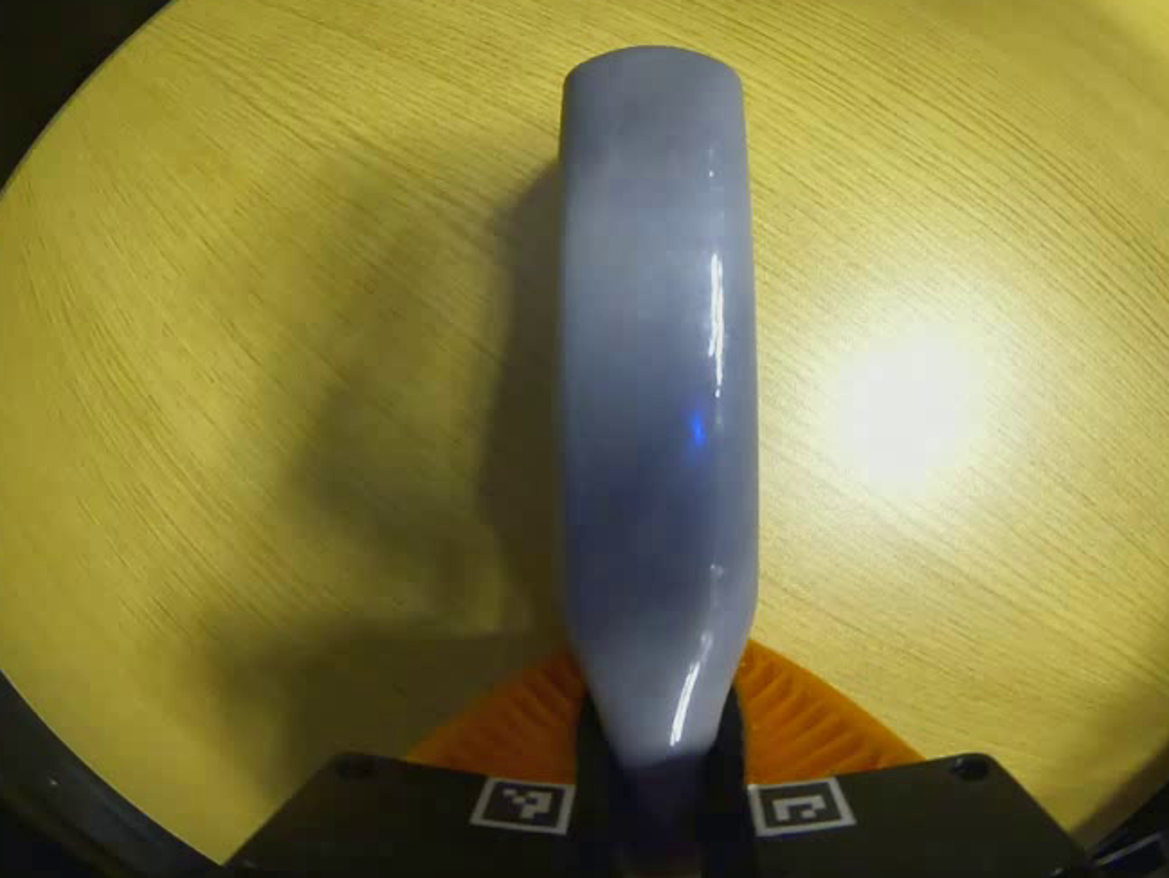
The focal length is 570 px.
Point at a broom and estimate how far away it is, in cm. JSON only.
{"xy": [660, 384], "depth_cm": 8.7}
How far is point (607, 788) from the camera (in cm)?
6.4
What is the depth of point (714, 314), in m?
0.089
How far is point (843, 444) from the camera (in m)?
0.123
